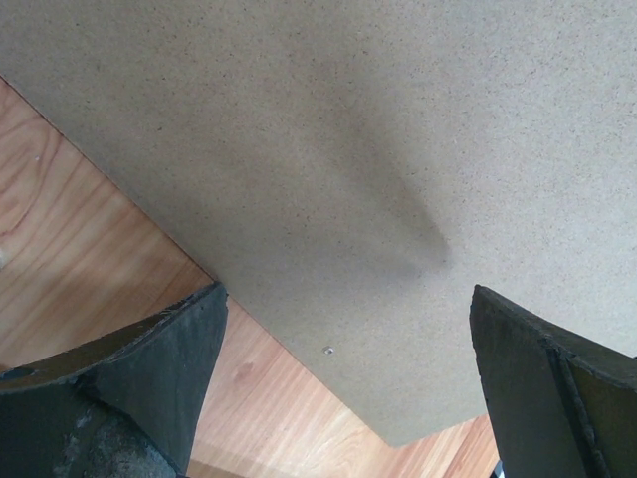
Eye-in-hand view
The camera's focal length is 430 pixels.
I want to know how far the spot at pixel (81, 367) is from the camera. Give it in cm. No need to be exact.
8
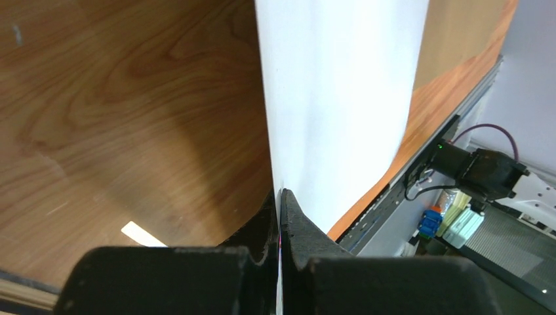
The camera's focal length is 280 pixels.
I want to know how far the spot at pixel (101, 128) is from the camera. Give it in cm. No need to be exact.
14
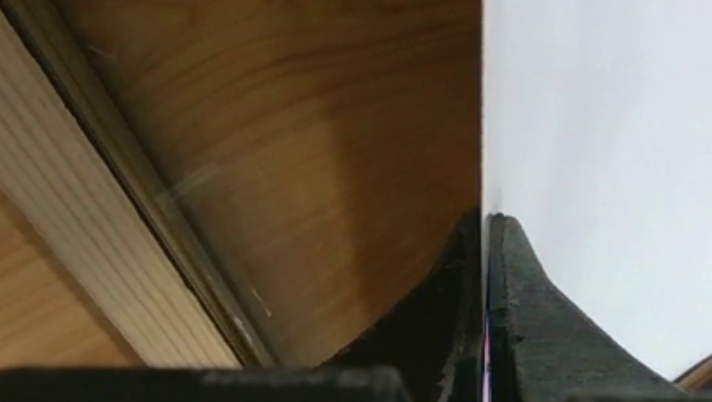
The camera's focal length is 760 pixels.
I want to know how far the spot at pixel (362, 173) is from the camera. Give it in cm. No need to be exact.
19
